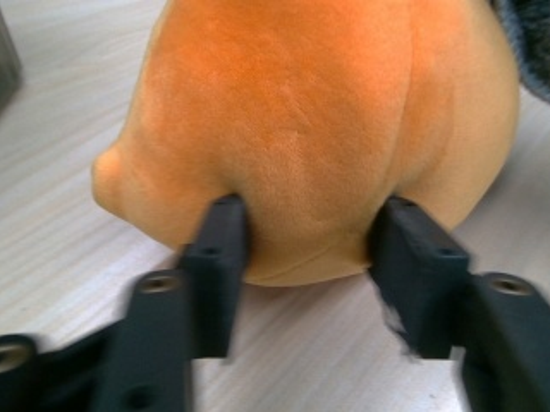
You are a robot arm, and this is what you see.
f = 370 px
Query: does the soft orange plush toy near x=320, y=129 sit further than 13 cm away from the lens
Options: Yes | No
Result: No
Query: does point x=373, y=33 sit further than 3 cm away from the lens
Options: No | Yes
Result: Yes
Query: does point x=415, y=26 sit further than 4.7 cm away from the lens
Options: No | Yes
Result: Yes
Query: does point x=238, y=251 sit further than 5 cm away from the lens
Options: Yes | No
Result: Yes
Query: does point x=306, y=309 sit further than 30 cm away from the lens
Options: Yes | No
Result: No
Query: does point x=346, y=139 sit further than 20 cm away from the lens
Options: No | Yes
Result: No
